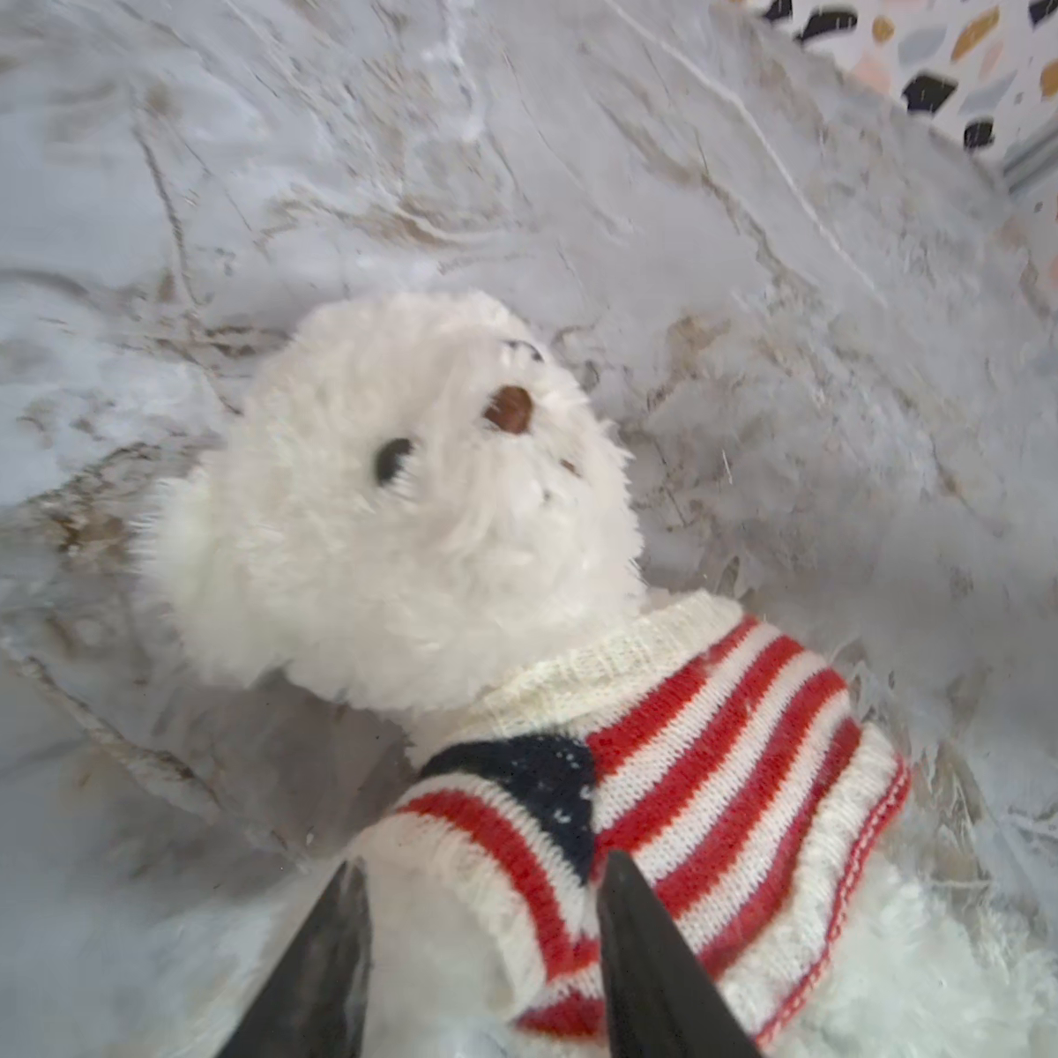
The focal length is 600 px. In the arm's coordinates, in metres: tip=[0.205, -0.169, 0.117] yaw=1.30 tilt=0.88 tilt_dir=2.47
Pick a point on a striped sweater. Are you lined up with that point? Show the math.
Striped sweater: at (681, 743)
Spot straight below the gripper: (409, 872)
Offset right in the image ≈ 0.067 m
Offset up in the image ≈ 0.024 m
Image right, in the arm's axes = (cos(yaw), sin(yaw)) = (cos(1.30), sin(1.30)) = (0.267, 0.964)
Image up, in the arm's axes = (-sin(yaw), cos(yaw)) = (-0.964, 0.267)
Move = offset right * image right + offset up * image up = 0.067 * (0.267, 0.964) + 0.024 * (-0.964, 0.267) = (-0.005, 0.071) m
Target = tip + move = (0.205, -0.169) + (-0.005, 0.071) = (0.200, -0.098) m
Length of the move = sqrt((-0.005)^2 + 0.071^2) = 0.071 m
Lined up (within 0.02 m)? 0.071 >= 0.02, so no
